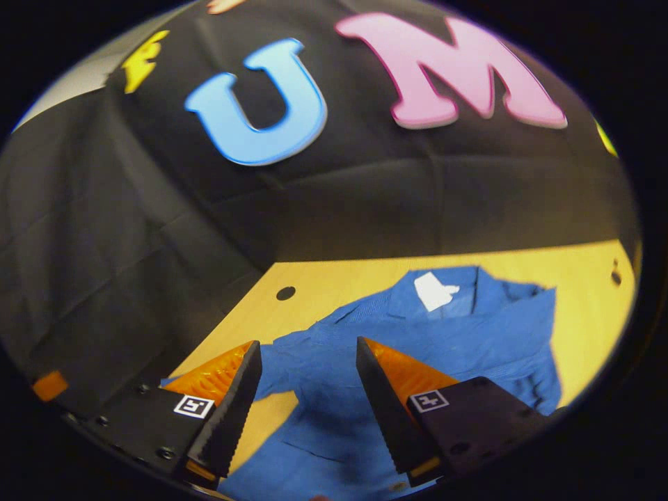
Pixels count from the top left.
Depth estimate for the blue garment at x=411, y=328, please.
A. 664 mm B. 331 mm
B

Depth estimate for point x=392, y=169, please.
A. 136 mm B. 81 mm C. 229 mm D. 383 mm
D

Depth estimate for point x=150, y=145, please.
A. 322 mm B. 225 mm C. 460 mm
C

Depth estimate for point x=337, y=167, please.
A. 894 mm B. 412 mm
B

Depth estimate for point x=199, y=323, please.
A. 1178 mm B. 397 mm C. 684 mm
C

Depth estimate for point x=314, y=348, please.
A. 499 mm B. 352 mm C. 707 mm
B

